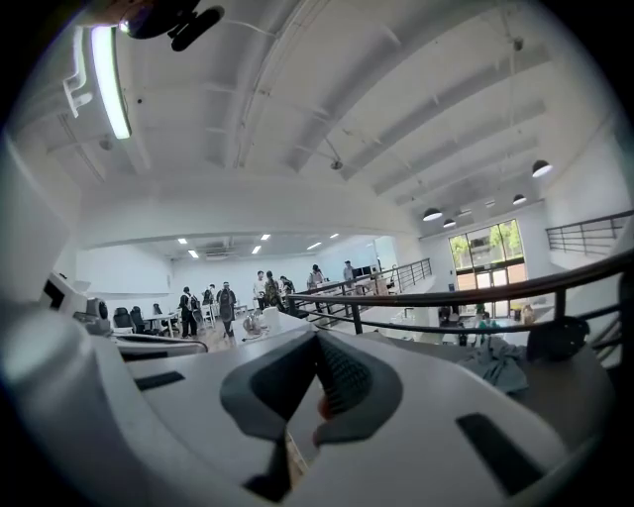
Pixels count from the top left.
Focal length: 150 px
From the viewpoint of this photo, the surface at [255, 316] is 1.47 m away.
From the surface at [402, 125] to the surface at [255, 316] it is 4.10 m.
From the lens, the surface at [402, 125] is about 2.19 m away.
